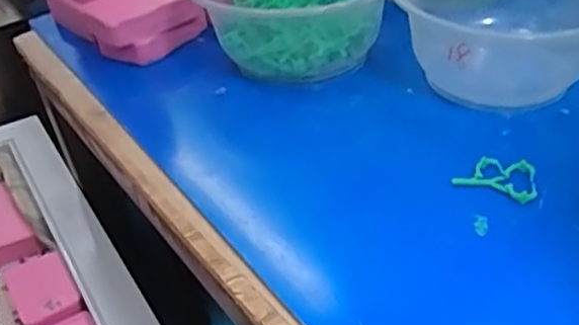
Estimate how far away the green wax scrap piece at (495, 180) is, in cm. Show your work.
Edge pixels: (453, 177), (535, 199)
True size ≈ 4.3 cm
Apparent size = sqrt((535 - 453)^2 + (199 - 177)^2) = 85 px
Focal length ≈ 670 px
Distance = focal length * true size / apparent size = 670 * 4.3 / 85 = 33.9 cm
